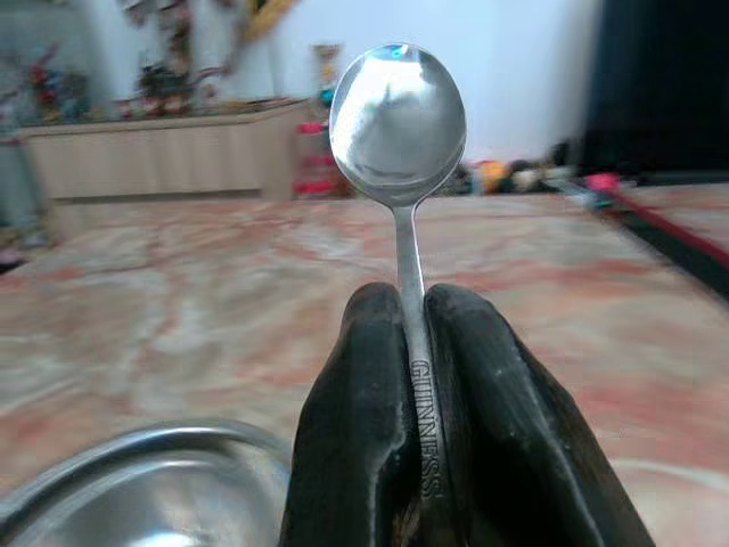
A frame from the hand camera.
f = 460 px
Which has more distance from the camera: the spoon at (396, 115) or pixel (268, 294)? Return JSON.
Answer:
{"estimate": "pixel (268, 294)"}
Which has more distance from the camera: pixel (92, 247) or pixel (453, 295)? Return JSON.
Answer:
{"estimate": "pixel (92, 247)"}
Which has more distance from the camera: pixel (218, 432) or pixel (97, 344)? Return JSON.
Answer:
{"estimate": "pixel (97, 344)"}
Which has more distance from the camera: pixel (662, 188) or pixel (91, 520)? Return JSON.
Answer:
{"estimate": "pixel (662, 188)"}
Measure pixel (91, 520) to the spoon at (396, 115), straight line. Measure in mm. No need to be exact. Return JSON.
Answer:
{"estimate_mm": 234}
